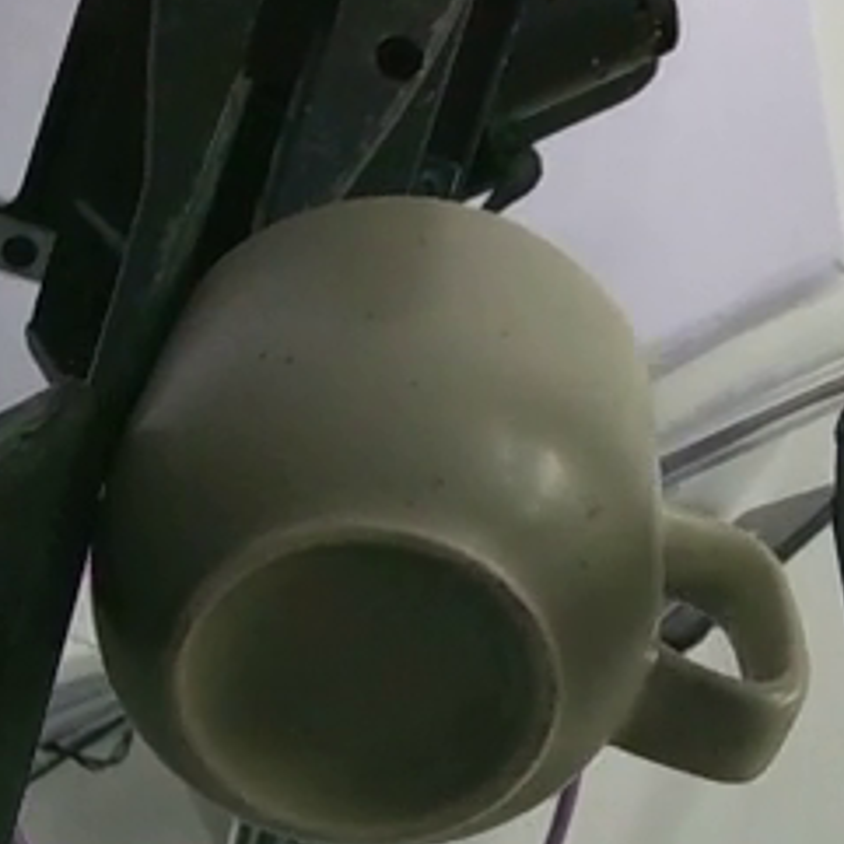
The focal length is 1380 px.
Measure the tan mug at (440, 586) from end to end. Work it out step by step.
True size ≈ 7.0 cm
Opposite edges: (364, 202), (488, 824)
Size in pixels = √((488 - 364)² + (824 - 202)²) = 634 px
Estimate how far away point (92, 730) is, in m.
0.869
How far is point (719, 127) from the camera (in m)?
1.004
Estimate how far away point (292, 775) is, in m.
0.135
